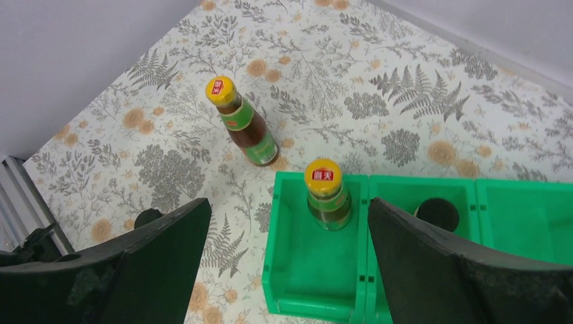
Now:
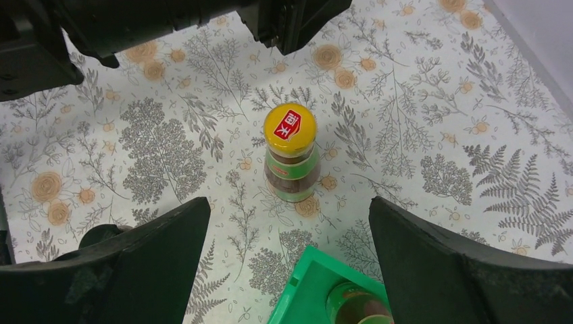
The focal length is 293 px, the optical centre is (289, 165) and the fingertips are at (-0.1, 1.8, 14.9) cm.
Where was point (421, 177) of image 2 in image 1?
[349, 111]
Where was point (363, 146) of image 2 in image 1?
[301, 110]
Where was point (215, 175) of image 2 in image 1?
[211, 172]
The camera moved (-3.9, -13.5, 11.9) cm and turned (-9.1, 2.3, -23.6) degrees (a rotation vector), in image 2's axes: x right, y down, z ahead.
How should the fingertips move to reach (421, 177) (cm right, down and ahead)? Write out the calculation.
In image 1: (349, 111)
Lens distortion: small
With the camera's turn undone = (349, 111) rotated by (9.1, -2.3, 23.6) degrees = (366, 91)
Parallax in y = 91 - 177 = -86 px
Pixels from centre = 91 - 165 = -74 px
Depth = (focal length * move down - pixels from centre * move ahead) / parallax = (293 * (-13.5) - (-74) * 11.9) / (-86) = (-3955.5 - (-880.6)) / (-86) = -3074.9 / (-86) = 35.8 cm
Right of the camera ~ 16.3 cm
Down from the camera ~ 1.5 cm
From the fingertips = (right, down, depth) - fingertips = (16.3, 1.5, 35.8) - (-0.1, 1.8, 14.9) = (16.4, -0.3, 20.9) cm
Between the fingers? no
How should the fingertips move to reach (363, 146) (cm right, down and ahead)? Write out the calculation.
In image 1: (301, 110)
Lens distortion: small
With the camera's turn undone = (301, 110) rotated by (9.1, -2.3, 23.6) degrees = (321, 69)
Parallax in y = 69 - 146 = -77 px
Pixels from centre = 69 - 165 = -96 px
Depth = (focal length * move down - pixels from centre * move ahead) / parallax = (293 * (-13.5) - (-96) * 11.9) / (-77) = (-3955.5 - (-1142.4)) / (-77) = -2813.1 / (-77) = 36.5 cm
Right of the camera = (x - centre x) * depth / focal length = (363 - 289) * 36.5 / 293 = 9.2 cm
Down from the camera = (y - centre y) * depth / focal length = (146 - 165) * 36.5 / 293 = -2.4 cm
From the fingertips = (right, down, depth) - fingertips = (9.2, -2.4, 36.5) - (-0.1, 1.8, 14.9) = (9.3, -4.2, 21.6) cm
Between the fingers? no
